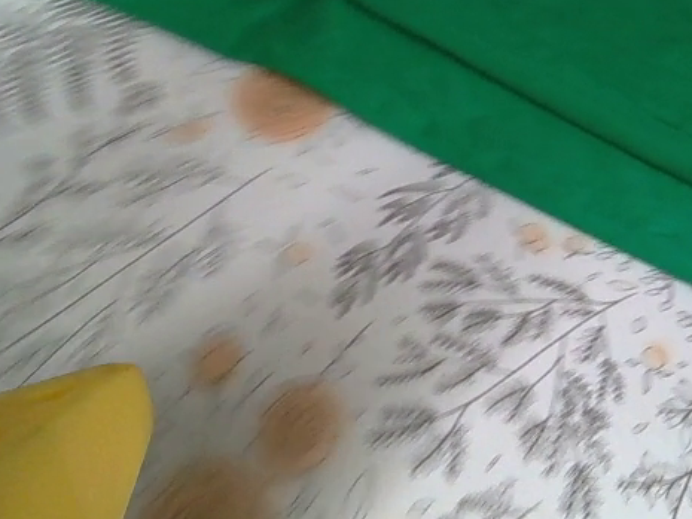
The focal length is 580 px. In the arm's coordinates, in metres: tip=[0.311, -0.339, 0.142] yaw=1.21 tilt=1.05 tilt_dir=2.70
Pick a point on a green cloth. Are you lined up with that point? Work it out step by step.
Green cloth: at (508, 48)
Spot straight below the gripper: (384, 478)
Offset right in the image ≈ 0.055 m
Offset up in the image ≈ 0.193 m
Image right, in the arm's axes = (cos(yaw), sin(yaw)) = (cos(1.21), sin(1.21)) = (0.353, 0.936)
Image up, in the arm's axes = (-sin(yaw), cos(yaw)) = (-0.936, 0.353)
Move = offset right × image right + offset up × image up = 0.055 × (0.353, 0.936) + 0.193 × (-0.936, 0.353) = (-0.161, 0.120) m
Goal = tip + move = (0.311, -0.339) + (-0.161, 0.120) = (0.150, -0.219) m
Length of the move = √((-0.161)² + 0.120²) = 0.201 m
Lined up (within 0.02 m)? 0.201 ≥ 0.02, so no
